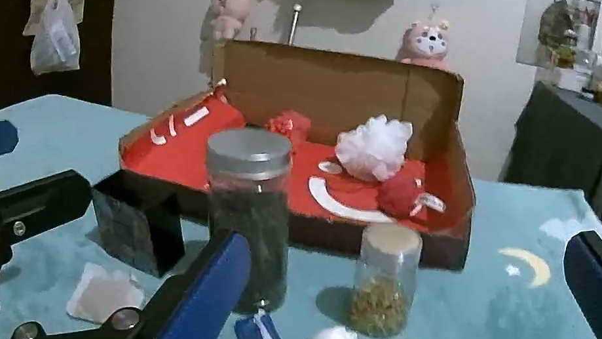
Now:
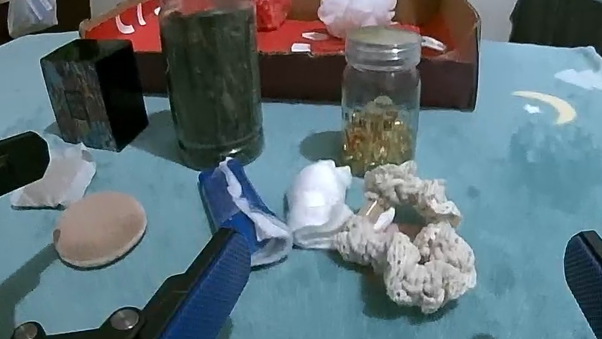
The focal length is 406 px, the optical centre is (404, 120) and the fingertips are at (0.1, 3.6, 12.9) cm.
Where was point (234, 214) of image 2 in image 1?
out of view
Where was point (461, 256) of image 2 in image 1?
out of view
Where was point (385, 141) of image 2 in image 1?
[386, 311]
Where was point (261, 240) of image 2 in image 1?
out of view
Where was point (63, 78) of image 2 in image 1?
[112, 210]
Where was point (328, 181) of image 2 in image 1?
out of view
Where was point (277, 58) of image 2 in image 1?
[301, 219]
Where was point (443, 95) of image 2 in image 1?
[438, 256]
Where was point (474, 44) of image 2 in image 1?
[468, 220]
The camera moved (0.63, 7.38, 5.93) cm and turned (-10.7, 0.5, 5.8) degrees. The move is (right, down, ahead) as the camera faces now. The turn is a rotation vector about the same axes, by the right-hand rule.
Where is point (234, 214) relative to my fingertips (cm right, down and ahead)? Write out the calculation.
Same point in image 1: out of view, so can't triangulate
Estimated depth ≈ 16.5 cm
Right of the camera ≈ -7.5 cm
Down from the camera ≈ 4.2 cm
Offset = (right, down, depth) − fingertips = (-7.5, 4.2, 16.5) − (0.1, 3.6, 12.9) = (-7.6, 0.6, 3.6) cm
Would the fingertips close on that exact spot? no
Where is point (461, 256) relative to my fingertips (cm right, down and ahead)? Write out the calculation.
Same point in image 1: out of view, so can't triangulate
Estimated depth ≈ 14.4 cm
Right of the camera ≈ 2.1 cm
Down from the camera ≈ 5.1 cm
Offset = (right, down, depth) − fingertips = (2.1, 5.1, 14.4) − (0.1, 3.6, 12.9) = (2.0, 1.5, 1.5) cm
Would the fingertips close on that exact spot? maybe
